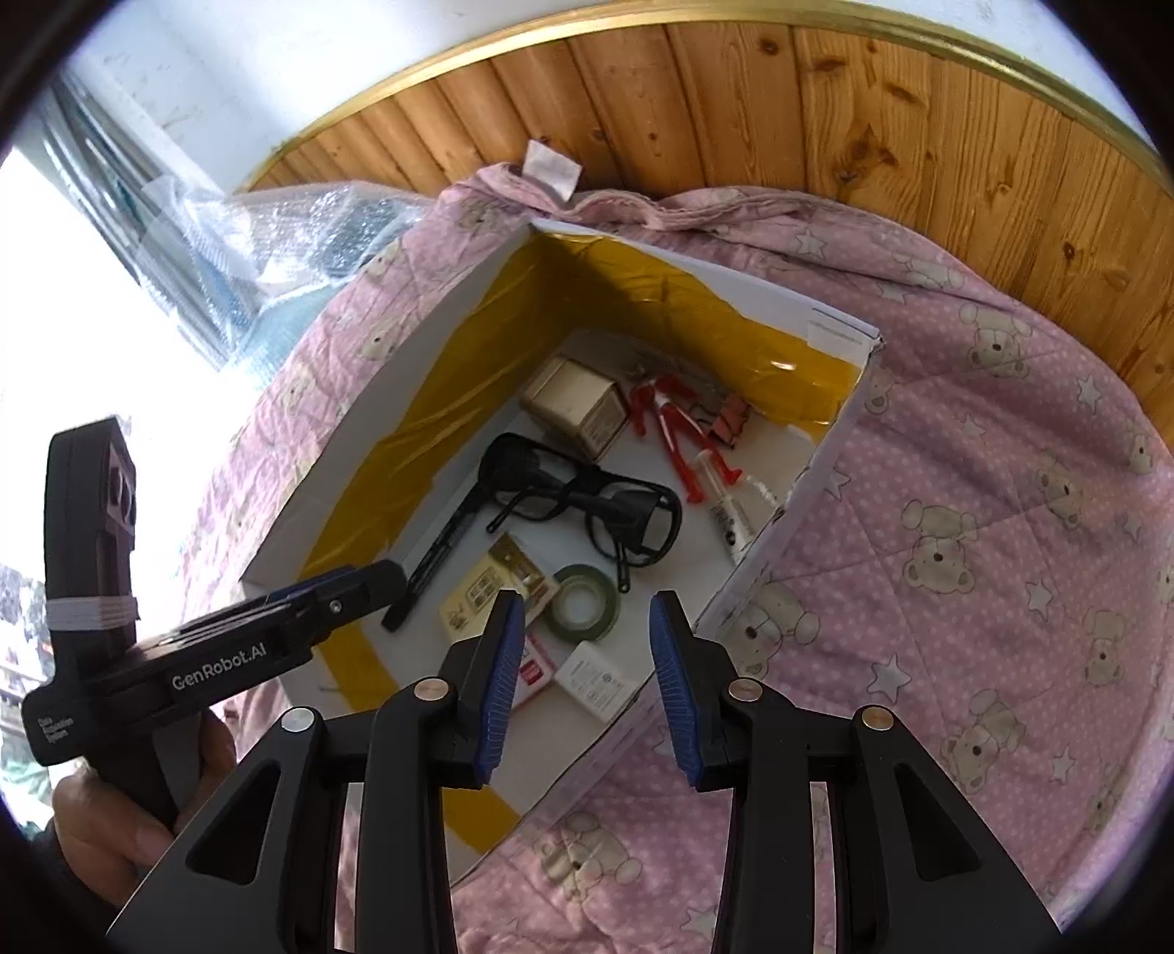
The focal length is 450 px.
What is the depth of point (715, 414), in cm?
28.9
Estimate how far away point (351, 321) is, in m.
0.45
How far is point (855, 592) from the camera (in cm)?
22.4
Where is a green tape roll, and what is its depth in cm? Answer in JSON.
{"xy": [585, 607], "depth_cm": 27.0}
